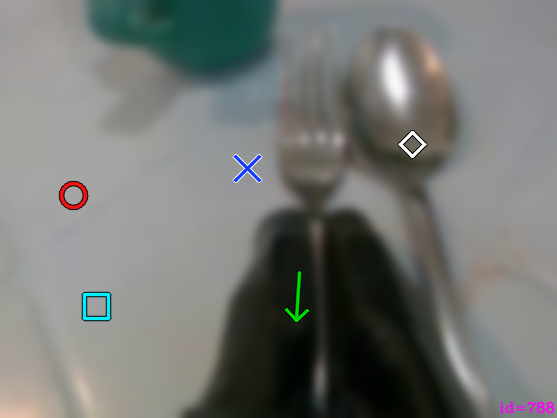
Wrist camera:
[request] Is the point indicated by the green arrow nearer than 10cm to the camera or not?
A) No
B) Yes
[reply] B)
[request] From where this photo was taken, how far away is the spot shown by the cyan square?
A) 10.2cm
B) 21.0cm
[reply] A)
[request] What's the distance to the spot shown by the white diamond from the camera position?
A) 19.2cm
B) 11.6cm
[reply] B)
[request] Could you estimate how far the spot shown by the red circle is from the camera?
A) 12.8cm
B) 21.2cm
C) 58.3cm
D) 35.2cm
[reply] A)
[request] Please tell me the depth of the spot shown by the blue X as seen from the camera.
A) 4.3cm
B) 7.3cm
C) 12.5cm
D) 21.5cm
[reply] C)
